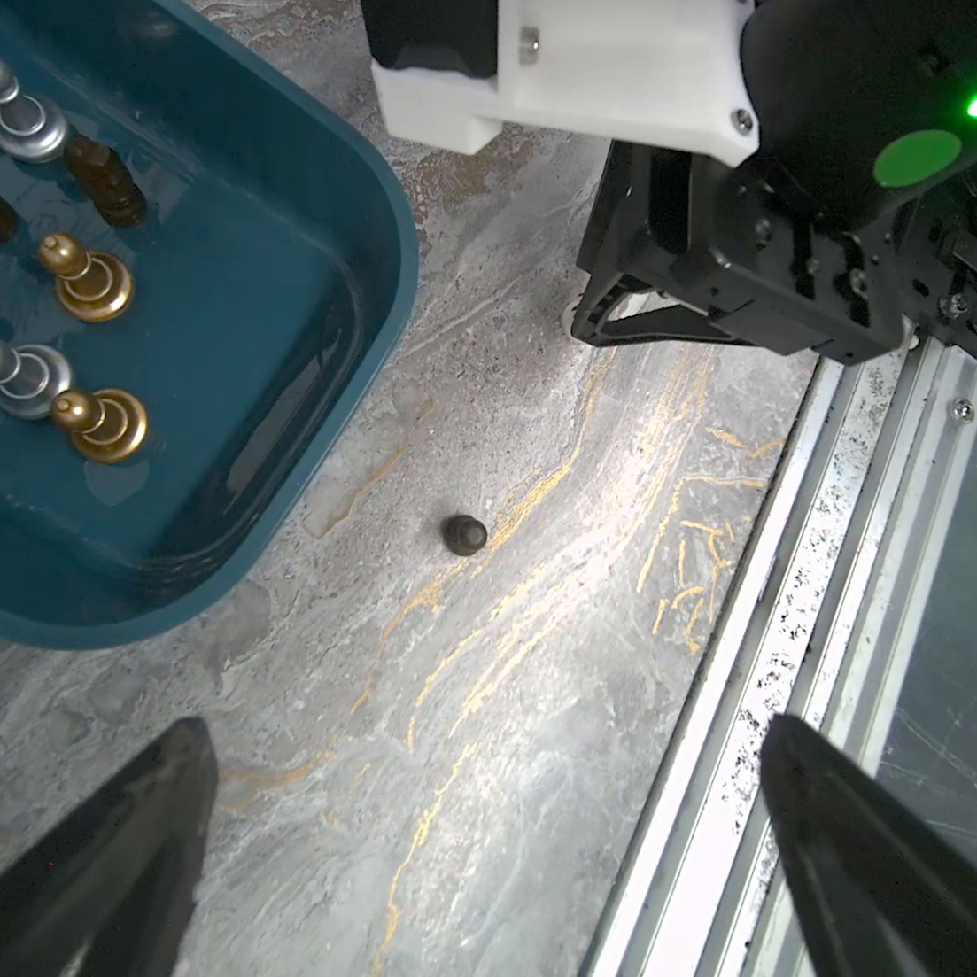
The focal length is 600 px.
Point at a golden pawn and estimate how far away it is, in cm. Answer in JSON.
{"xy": [96, 284], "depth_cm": 21.0}
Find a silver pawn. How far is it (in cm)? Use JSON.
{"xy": [31, 126], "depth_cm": 21.7}
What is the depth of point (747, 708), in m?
0.251
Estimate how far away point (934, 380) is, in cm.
29.9
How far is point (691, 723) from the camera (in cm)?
24.6
